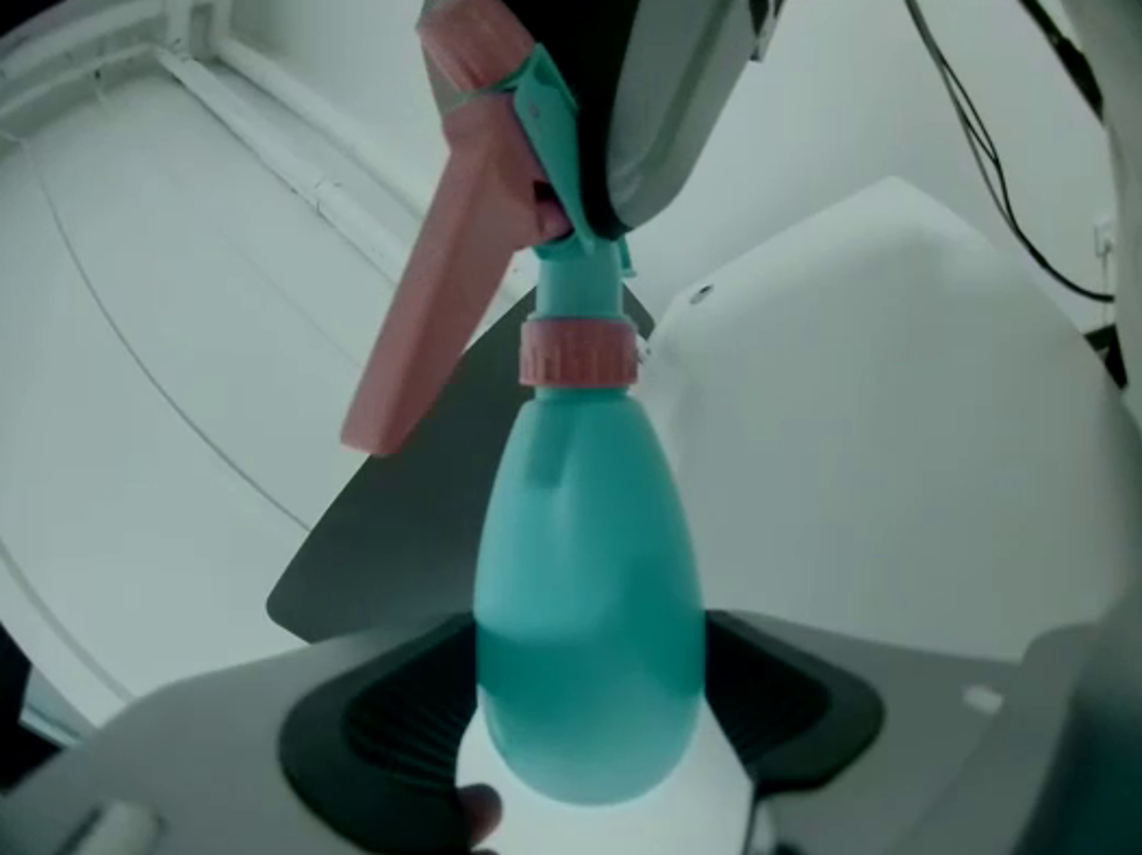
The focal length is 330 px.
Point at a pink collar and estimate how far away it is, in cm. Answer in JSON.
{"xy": [578, 354], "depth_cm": 6.6}
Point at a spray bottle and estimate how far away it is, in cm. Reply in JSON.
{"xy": [591, 613], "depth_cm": 6.4}
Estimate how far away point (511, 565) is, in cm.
7.0
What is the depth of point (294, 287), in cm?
49.0
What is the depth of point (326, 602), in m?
0.270
